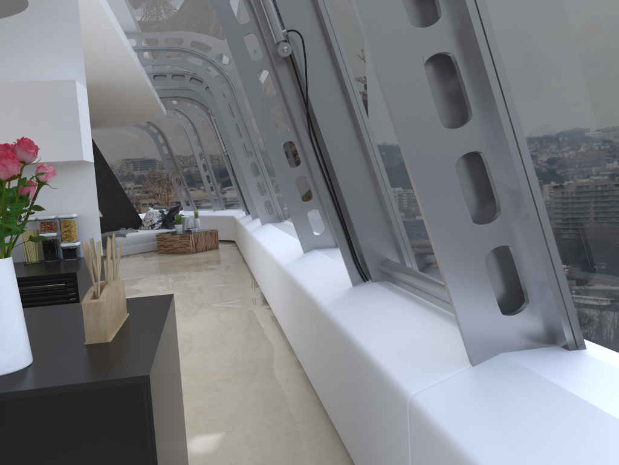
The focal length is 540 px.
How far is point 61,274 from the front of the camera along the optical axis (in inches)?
121

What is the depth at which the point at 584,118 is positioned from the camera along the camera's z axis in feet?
4.06

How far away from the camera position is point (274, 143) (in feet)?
14.2

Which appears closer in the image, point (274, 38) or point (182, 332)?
point (274, 38)

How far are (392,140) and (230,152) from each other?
7.03 metres

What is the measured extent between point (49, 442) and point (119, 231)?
33.7ft

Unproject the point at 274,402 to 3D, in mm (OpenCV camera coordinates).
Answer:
(-211, 1009, 3192)

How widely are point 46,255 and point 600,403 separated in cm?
346

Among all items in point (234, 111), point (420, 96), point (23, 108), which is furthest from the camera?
point (234, 111)

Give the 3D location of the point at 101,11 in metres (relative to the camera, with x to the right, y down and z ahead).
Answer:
(-1.84, -1.95, 4.74)

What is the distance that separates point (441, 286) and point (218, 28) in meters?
4.70

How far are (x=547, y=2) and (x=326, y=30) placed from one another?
5.31ft

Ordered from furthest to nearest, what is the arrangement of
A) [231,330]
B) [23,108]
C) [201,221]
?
[201,221], [231,330], [23,108]

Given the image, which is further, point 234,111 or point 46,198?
point 234,111

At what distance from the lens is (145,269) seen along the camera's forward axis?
901 centimetres

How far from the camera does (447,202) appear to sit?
5.13ft

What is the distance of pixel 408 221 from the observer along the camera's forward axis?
265cm

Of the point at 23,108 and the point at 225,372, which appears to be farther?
the point at 225,372

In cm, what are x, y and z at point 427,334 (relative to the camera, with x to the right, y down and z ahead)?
(43, 37, 197)

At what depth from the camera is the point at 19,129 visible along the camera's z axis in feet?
11.1

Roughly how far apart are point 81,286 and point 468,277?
7.90ft

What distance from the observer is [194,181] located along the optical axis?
14.0 meters

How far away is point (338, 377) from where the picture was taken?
2511 mm
